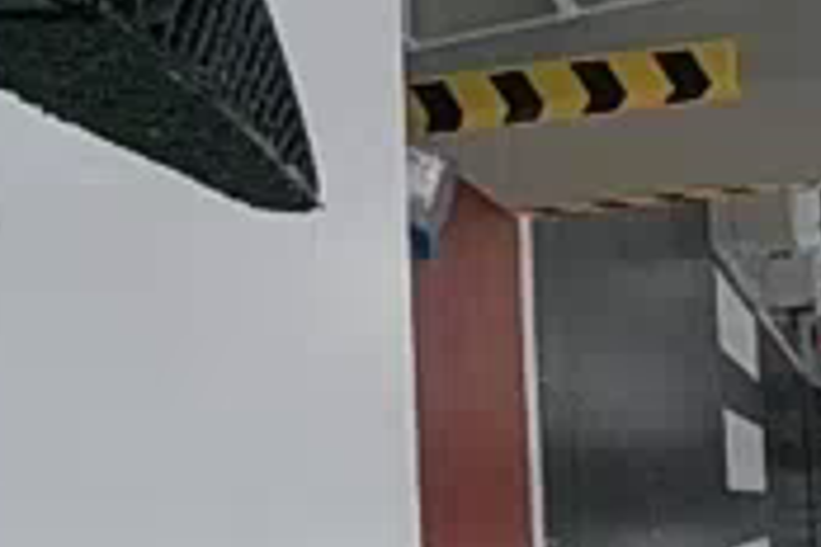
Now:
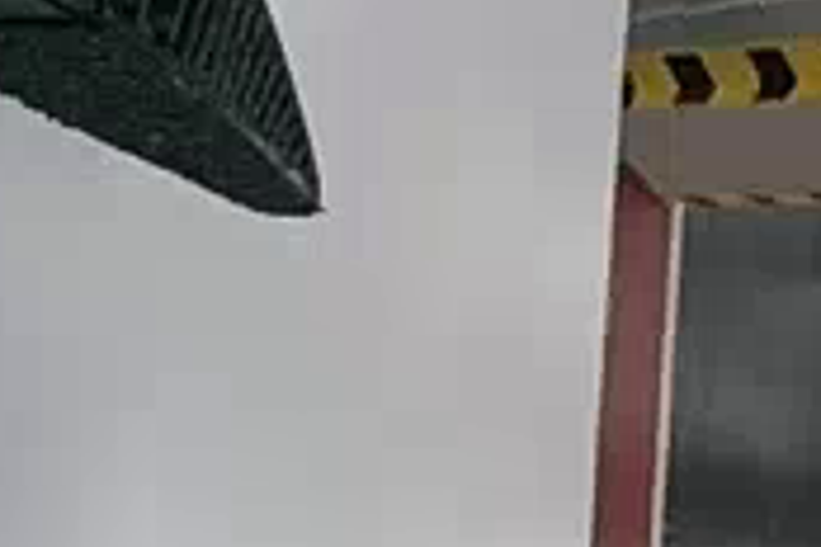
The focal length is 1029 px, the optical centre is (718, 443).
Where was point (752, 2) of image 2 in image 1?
[572, 16]
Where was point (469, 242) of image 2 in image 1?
[251, 463]
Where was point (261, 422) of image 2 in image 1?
out of view
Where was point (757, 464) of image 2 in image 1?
[635, 457]
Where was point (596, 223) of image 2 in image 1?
[394, 383]
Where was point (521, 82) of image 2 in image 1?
[290, 282]
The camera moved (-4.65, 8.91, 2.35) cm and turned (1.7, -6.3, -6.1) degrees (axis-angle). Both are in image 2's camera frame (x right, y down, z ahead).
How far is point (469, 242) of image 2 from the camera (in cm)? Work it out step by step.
In image 1: (251, 463)
Lens distortion: small
With the camera's turn undone = (251, 463) rotated by (-1.7, 6.3, 6.1) degrees = (380, 450)
Shift in y = 450 - 242 = 208 px
Pixels from centre = 450 - 443 = 7 px
Depth = (focal length × move down - pixels from centre × move ahead) / shift = (1029 × 8.91 - 7 × 2.35) / 208 = (9168.39 - 16.45) / 208 = 9151.94 / 208 = 44.0 cm
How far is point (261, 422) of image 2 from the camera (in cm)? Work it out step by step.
In image 1: out of view, so can't triangulate
Estimated depth ≈ 32.1 cm
